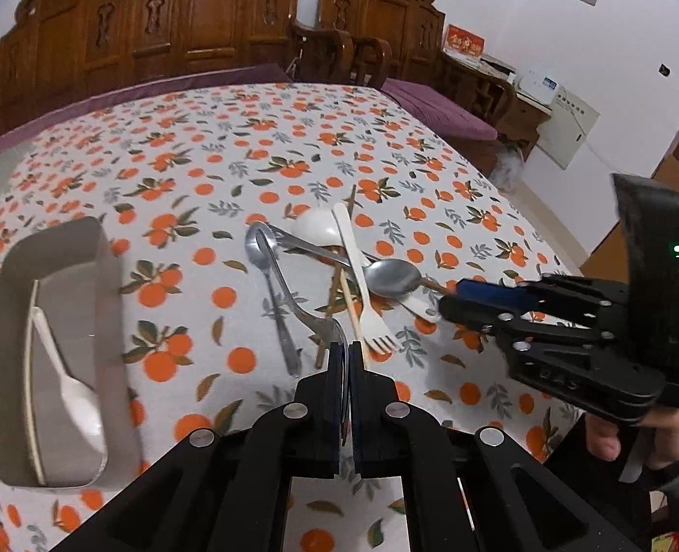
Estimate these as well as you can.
Work out which of the grey tray at (101, 296) and the metal fork at (309, 318) is closer to the camera. Tell me briefly. -> The closer one is the grey tray.
Now find how far the grey tray at (101, 296) is from the spot at (189, 291). Tell me briefly. -> Close to 0.08 m.
How far away from the viewer does the spot at (535, 344) sit? Tell me briefly. -> The depth is 0.12 m.
How far does the white plastic fork at (363, 290) lie from the point of view of this shot? Tell me briefly. -> Maybe 0.25 m.
Camera distance of the spot at (439, 284)? Tell me briefly. -> Approximately 0.29 m.
I want to know how far the white plastic fork at (363, 290) is from the metal fork at (309, 318). Tell me briefly. -> approx 0.05 m
